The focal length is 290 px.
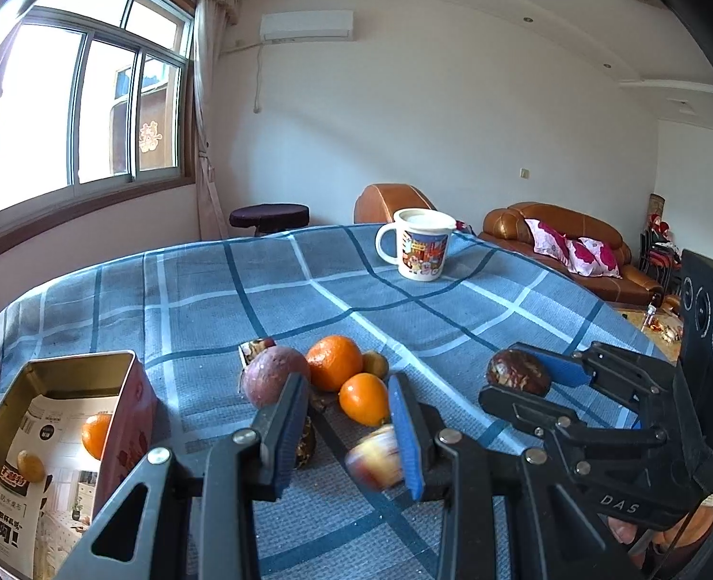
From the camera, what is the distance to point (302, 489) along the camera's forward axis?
0.465ft

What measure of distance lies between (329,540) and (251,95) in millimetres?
2740

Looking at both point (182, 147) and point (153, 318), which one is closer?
point (153, 318)

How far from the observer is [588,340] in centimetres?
28.0

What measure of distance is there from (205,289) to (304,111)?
2311mm

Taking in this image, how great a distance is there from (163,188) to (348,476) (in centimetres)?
204.5

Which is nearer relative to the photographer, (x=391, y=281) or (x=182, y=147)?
(x=391, y=281)

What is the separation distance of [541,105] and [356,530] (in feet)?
10.886

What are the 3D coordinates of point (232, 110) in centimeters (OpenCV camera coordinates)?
(-105.2, -157.2, 200.8)

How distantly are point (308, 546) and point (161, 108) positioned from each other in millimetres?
2430

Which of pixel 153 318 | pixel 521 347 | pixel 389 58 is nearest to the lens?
pixel 521 347

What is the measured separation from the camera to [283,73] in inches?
75.30

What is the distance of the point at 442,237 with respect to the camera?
0.415 metres

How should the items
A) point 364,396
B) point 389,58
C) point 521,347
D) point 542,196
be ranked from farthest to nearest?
point 542,196
point 389,58
point 364,396
point 521,347

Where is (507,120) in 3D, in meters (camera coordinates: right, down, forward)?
(1.413, -1.607, 2.125)

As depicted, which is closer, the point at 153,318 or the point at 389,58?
the point at 153,318

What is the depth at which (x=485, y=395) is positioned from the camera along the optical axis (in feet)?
0.430

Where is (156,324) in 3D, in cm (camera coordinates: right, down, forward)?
(-22.4, 3.6, 27.0)

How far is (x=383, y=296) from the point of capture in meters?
0.392

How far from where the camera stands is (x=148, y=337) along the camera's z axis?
0.830ft

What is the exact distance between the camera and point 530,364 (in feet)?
0.442

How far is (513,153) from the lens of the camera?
225.8 cm

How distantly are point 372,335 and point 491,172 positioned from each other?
2654 mm
